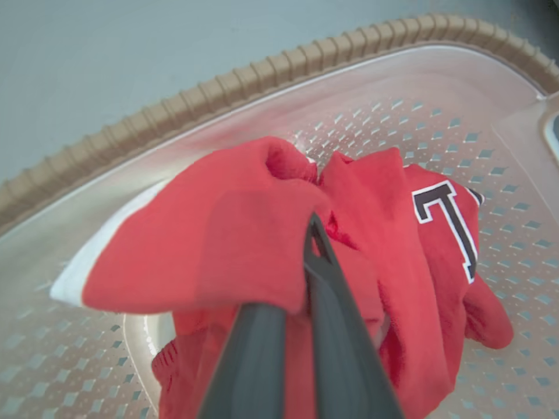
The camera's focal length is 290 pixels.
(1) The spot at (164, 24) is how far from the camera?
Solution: 11.1 in.
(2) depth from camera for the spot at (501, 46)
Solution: 4.4 in.
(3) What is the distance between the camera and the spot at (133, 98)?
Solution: 10.6 in.
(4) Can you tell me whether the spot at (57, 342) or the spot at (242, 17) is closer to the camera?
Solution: The spot at (57, 342).
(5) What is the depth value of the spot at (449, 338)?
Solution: 6.3 in.
